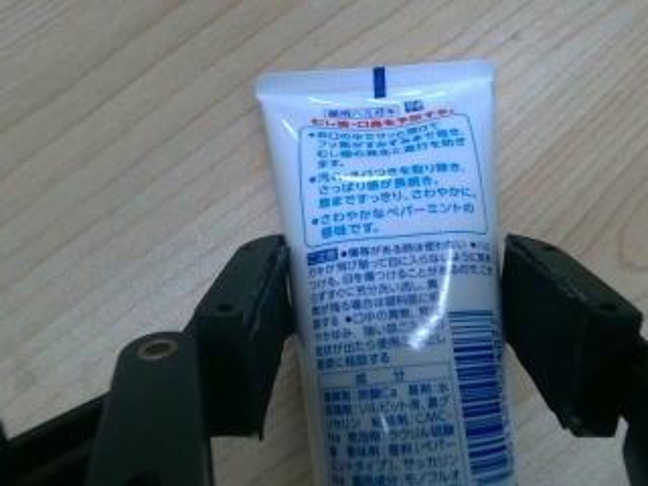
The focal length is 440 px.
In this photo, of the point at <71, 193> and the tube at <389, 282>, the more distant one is the point at <71, 193>.
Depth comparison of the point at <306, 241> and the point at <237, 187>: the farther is the point at <237, 187>.
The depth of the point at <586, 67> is 0.12 m.
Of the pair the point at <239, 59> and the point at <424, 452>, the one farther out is the point at <239, 59>.
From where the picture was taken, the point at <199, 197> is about 0.12 m away.
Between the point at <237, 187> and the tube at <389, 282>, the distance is 0.06 m.
